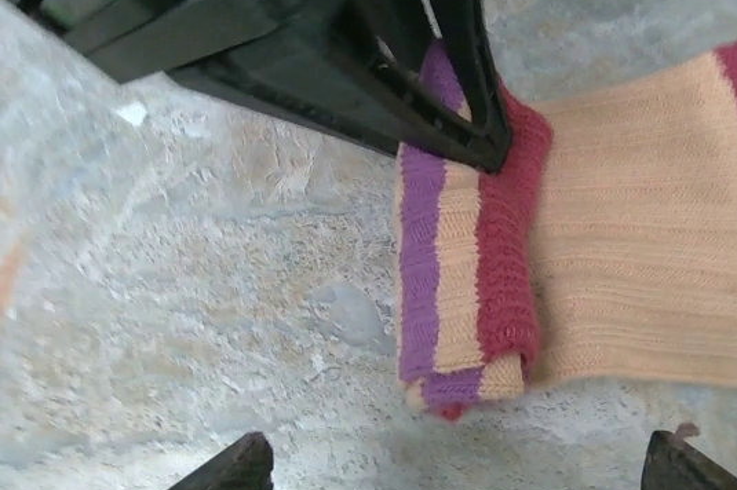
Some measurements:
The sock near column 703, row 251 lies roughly 97 mm from the fingertips.
